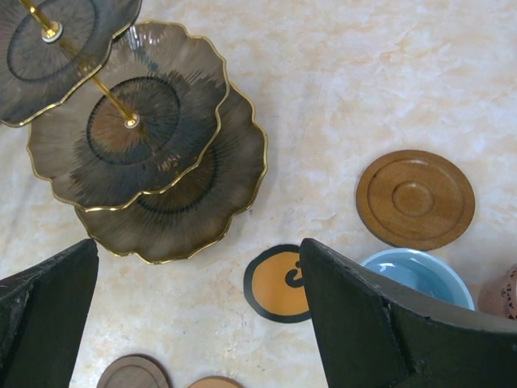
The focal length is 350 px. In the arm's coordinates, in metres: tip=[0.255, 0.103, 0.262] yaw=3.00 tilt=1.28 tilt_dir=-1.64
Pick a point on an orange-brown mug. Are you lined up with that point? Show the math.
Orange-brown mug: pixel (515, 294)
Spot straight below the gripper: (262, 304)
Error right in the picture ≈ 0.193 m
Error up in the picture ≈ -0.008 m, after correcting for the viewing angle (in raw pixels, the point is above the landing spot)
Picture right, in the arm's axes = (cos(yaw), sin(yaw)) = (cos(3.00), sin(3.00)) = (-0.990, 0.141)
Picture up, in the arm's axes = (-sin(yaw), cos(yaw)) = (-0.141, -0.990)
Move = error right * picture right + error up * picture up = 0.193 * (-0.990, 0.141) + (-0.008) * (-0.141, -0.990) = (-0.190, 0.035) m
Goal = tip + move = (0.255, 0.103) + (-0.190, 0.035) = (0.065, 0.138) m
Distance to move = sqrt((-0.190)^2 + 0.035^2) = 0.193 m
Lined up (within 0.02 m)? 0.193 >= 0.02, so no
